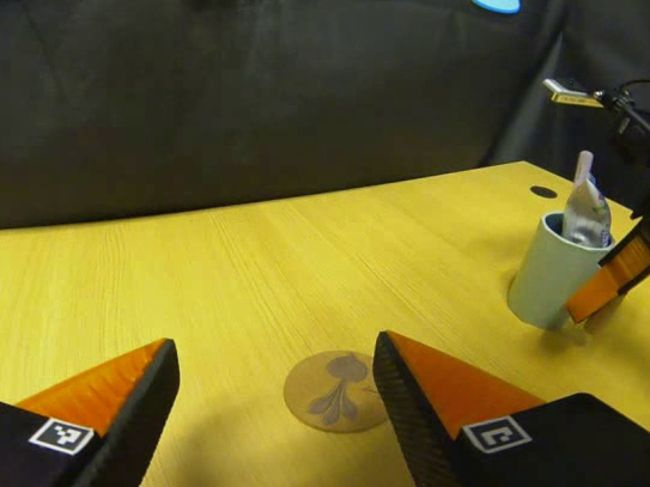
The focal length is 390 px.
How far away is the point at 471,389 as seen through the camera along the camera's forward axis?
10.8 centimetres

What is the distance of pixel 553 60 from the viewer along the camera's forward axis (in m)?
0.72

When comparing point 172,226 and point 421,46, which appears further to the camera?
point 421,46

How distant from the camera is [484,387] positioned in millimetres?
108

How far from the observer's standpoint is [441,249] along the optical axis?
440 millimetres

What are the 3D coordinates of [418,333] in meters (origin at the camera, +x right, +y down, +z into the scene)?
(0.080, 0.088, 0.314)

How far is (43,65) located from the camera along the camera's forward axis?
26.7 centimetres

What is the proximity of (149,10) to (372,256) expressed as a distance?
1.261 feet

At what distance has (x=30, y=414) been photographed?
68mm

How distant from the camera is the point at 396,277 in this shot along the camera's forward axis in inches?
15.16

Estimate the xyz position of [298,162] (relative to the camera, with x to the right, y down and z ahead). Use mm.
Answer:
(-35, -124, 503)

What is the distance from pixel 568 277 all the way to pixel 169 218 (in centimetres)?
43.0

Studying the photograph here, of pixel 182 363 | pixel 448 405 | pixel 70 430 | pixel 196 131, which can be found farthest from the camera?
pixel 196 131

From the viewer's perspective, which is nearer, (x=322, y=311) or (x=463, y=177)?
(x=322, y=311)

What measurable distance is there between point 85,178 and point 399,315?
0.37 m

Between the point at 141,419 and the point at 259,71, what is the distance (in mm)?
418

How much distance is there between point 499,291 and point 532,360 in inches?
4.12

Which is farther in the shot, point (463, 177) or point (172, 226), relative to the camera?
point (463, 177)

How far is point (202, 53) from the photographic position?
1.149ft

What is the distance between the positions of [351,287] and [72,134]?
344 millimetres

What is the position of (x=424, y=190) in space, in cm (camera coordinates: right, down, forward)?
(16.0, -9.1, 59.4)

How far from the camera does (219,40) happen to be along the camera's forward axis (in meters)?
0.35

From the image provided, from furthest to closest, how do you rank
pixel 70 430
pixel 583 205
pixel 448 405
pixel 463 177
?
pixel 463 177 → pixel 583 205 → pixel 448 405 → pixel 70 430
